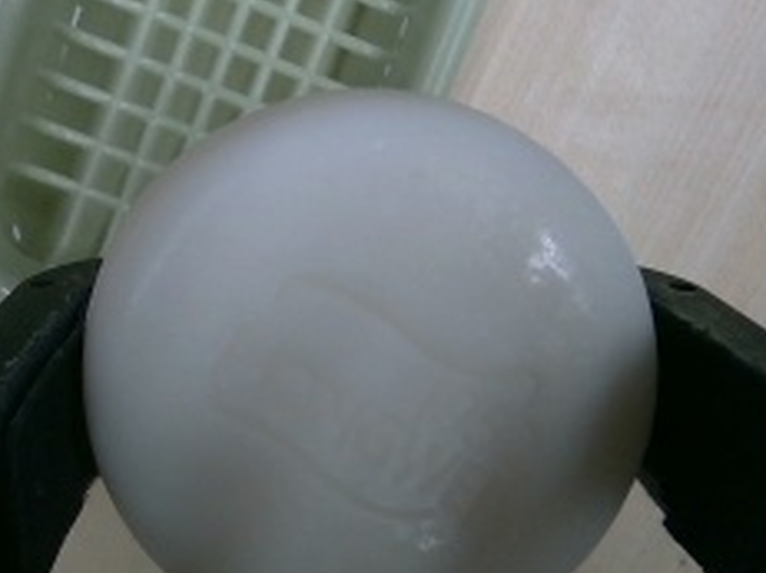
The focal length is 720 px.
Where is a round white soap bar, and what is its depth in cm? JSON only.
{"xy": [369, 352], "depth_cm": 7.3}
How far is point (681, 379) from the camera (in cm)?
8.1
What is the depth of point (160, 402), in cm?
7.5
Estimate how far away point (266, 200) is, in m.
0.07
